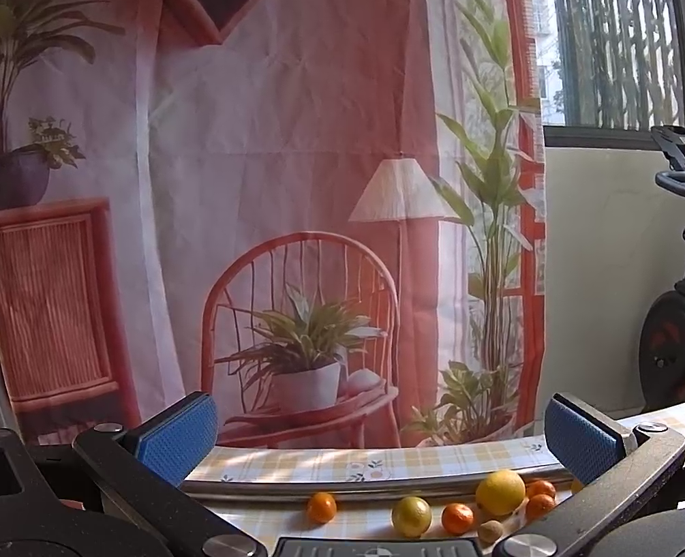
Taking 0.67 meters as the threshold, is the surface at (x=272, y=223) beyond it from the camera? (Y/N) Y
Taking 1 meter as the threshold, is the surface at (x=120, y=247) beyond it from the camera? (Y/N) N
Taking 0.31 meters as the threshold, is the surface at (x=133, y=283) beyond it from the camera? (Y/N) Y
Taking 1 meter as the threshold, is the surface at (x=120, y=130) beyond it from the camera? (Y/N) N
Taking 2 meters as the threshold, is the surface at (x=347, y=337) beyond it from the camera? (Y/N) N
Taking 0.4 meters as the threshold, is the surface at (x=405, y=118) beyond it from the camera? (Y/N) Y
